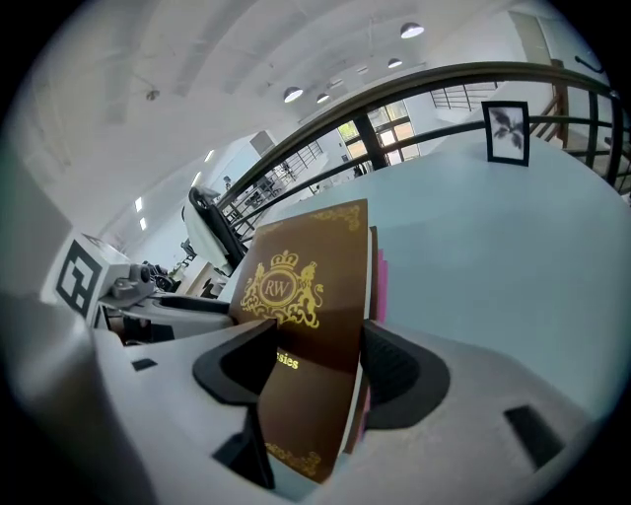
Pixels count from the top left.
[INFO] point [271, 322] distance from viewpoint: 99mm
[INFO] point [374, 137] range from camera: 490mm
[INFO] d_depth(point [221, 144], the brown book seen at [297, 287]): 2671mm
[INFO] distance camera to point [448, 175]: 275mm
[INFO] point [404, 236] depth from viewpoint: 242mm
